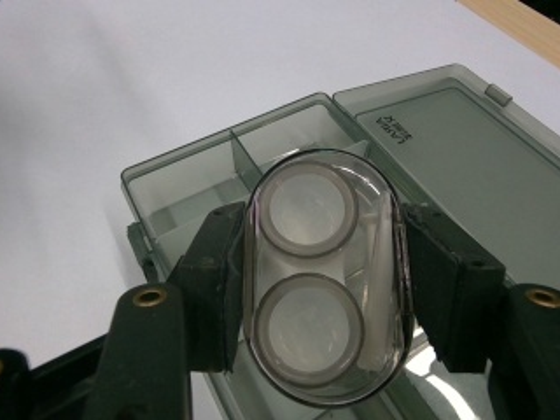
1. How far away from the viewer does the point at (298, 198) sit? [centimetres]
8.4 cm.
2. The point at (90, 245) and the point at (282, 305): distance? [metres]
0.182 m.
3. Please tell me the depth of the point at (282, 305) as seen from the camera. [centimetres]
7.8 cm.
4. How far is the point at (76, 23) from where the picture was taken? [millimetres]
346 mm.
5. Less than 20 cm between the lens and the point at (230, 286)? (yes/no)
Yes.
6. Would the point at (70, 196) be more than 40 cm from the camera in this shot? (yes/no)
No.
